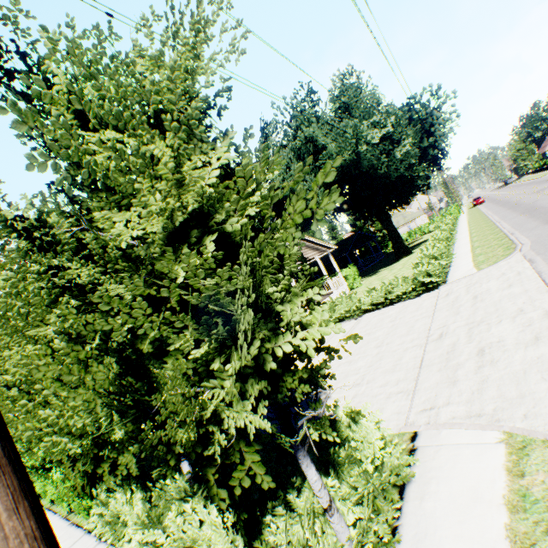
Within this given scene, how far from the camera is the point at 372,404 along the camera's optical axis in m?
6.71

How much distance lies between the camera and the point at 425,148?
28.5 meters

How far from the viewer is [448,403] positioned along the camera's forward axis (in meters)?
5.37

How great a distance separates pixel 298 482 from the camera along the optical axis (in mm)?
4023

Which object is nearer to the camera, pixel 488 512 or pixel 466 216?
pixel 488 512

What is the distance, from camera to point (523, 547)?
9.14ft

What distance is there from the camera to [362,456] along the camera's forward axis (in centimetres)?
413

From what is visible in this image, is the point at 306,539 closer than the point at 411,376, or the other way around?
the point at 306,539

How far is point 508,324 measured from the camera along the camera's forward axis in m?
7.01

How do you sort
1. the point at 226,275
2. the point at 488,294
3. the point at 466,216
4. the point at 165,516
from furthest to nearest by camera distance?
the point at 466,216
the point at 488,294
the point at 165,516
the point at 226,275

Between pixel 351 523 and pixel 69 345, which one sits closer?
pixel 351 523

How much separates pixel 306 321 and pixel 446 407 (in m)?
4.69

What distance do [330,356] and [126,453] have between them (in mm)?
2487

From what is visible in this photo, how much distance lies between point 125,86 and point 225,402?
9.32ft

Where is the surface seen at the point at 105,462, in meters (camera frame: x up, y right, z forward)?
(-3.08, -2.74, 4.46)

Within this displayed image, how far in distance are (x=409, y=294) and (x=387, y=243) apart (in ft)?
142

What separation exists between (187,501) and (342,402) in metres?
4.35

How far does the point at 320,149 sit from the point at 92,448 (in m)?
29.7

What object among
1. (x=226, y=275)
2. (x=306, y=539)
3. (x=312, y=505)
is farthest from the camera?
(x=312, y=505)

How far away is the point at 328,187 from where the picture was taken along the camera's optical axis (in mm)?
30594

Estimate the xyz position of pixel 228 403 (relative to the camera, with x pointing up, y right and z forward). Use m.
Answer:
(-1.30, -0.46, 2.75)

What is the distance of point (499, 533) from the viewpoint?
2.99 meters

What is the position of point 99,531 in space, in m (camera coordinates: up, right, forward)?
(-6.20, -4.20, 6.60)
